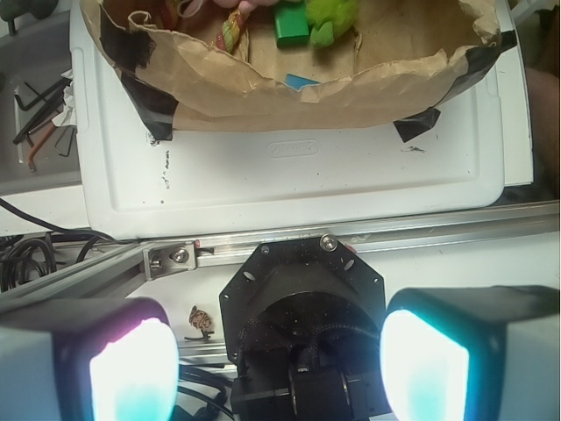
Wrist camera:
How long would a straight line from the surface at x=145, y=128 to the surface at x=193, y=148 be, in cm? 4.8
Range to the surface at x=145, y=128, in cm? 26.0
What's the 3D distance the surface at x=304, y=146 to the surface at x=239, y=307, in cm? 15.3
